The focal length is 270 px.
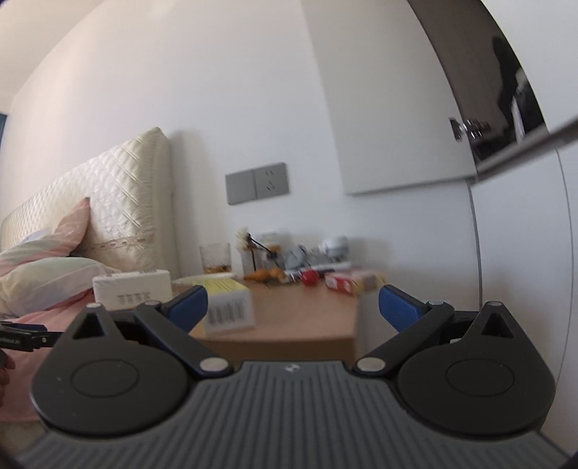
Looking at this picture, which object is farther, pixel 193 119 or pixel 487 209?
pixel 193 119

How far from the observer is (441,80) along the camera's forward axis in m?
0.56

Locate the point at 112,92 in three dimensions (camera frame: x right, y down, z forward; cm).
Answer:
(-78.7, -56.6, 86.9)

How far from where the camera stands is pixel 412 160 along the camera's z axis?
23.30 inches

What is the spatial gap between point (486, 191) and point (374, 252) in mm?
310

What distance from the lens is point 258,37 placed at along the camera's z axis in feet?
2.37

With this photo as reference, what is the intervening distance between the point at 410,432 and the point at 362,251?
24.55 inches

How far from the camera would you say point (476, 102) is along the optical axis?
1.772 feet

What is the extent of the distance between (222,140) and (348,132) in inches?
14.12

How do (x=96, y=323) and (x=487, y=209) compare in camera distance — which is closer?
(x=96, y=323)

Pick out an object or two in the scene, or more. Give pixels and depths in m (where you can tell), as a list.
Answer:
- yellow box (227, 307): 0.237 m
- red ball (310, 277): 0.437 m
- nightstand (303, 318): 0.261 m
- glass (214, 258)

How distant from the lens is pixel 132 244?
2.078 ft

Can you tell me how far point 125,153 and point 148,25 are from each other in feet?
2.44

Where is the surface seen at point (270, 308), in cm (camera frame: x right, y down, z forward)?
(-2.8, 10.4, 31.4)

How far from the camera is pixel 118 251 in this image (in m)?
0.64

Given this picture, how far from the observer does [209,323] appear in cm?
22.8

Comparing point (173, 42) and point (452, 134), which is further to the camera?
point (173, 42)

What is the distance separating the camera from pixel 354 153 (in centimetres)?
62.9
